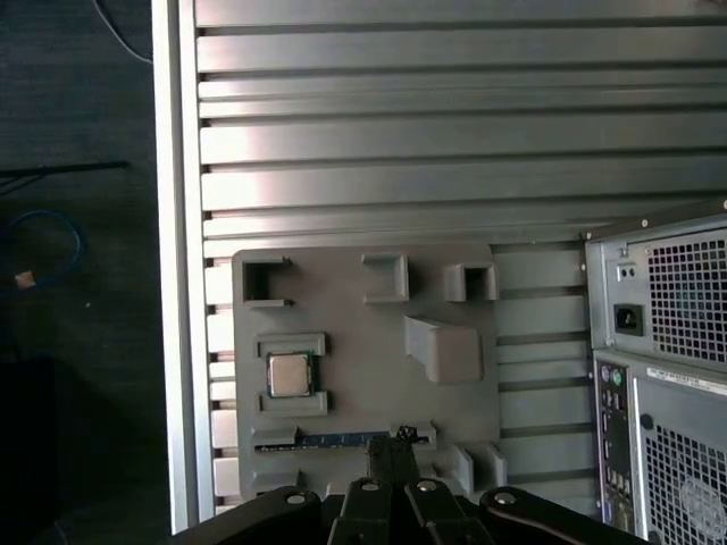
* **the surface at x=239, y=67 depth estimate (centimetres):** 38.6
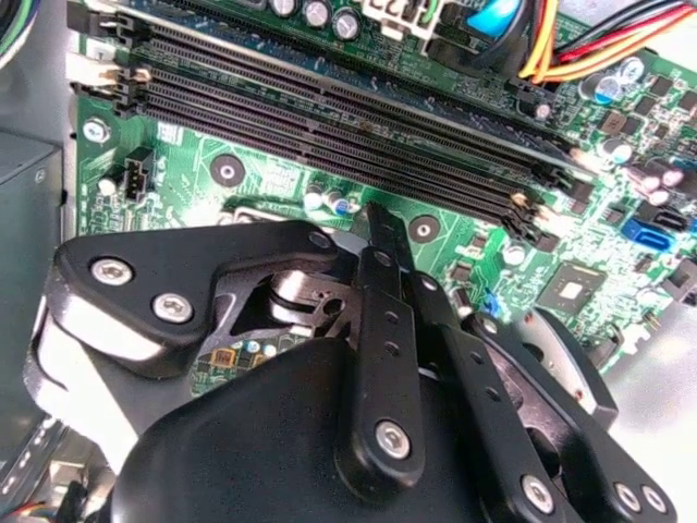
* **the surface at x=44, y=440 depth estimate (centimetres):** 20.0
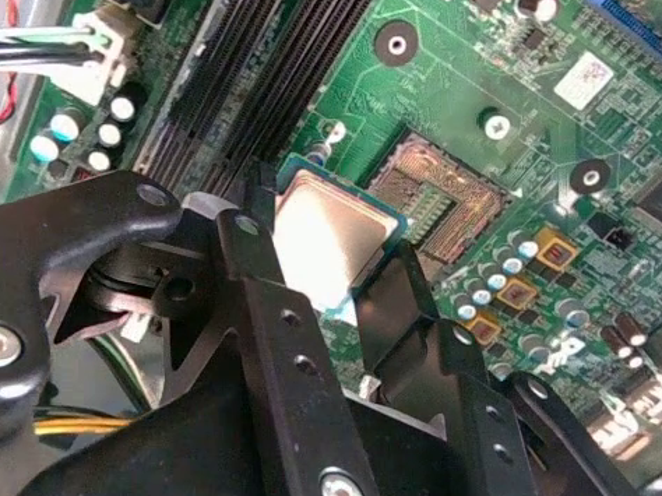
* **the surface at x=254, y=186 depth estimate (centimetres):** 13.7
